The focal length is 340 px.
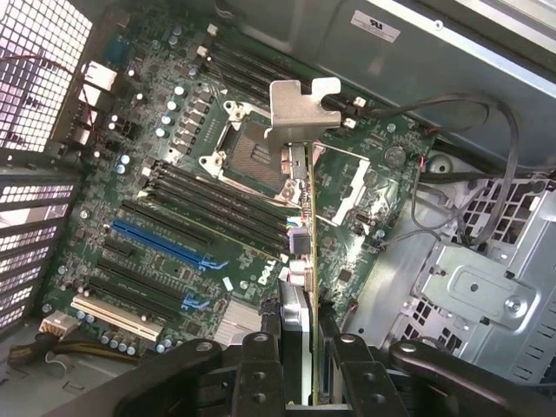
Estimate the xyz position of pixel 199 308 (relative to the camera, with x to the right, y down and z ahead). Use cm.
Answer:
(-7.5, 9.3, 33.2)

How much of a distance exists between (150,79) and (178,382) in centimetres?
29.0

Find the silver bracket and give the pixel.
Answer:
(295, 109)

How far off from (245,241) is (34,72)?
206mm

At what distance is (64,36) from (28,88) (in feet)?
0.156

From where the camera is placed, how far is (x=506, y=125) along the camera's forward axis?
0.810 ft

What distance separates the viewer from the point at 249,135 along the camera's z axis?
31.6cm

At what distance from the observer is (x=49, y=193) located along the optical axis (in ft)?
0.906

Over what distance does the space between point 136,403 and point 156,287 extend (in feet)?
0.866

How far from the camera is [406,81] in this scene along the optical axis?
259mm

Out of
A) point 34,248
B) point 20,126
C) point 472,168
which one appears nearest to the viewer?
point 20,126

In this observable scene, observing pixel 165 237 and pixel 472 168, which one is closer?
pixel 165 237

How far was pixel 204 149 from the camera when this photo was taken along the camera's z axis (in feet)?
1.042

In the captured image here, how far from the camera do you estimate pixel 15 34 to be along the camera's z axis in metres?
0.207

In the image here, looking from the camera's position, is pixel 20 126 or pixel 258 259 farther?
pixel 258 259

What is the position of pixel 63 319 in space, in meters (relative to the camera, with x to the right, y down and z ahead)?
(-0.201, 0.101, 0.320)

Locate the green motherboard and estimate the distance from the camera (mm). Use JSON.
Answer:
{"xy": [174, 201], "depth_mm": 320}

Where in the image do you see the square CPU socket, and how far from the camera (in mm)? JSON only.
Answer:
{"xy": [252, 148], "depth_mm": 317}

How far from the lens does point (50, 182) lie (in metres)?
0.272

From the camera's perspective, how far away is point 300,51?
0.298 meters

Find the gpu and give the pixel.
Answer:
[300,260]
